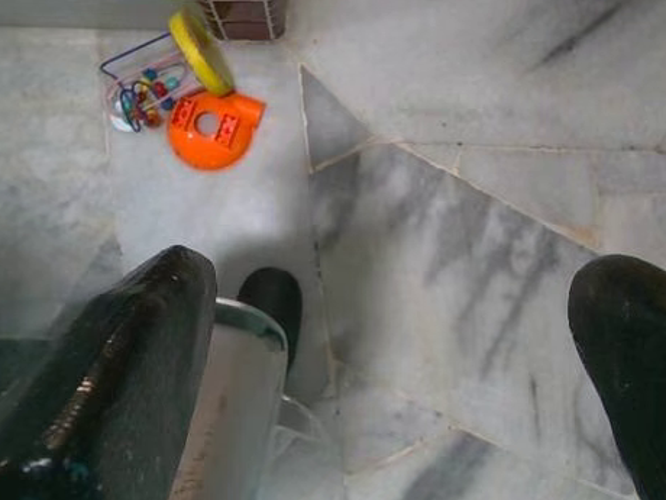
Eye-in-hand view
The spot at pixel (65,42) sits 62.8 cm from the camera.
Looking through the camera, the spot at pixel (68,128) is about 63.1 cm away.
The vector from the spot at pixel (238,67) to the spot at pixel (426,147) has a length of 22.5 cm.
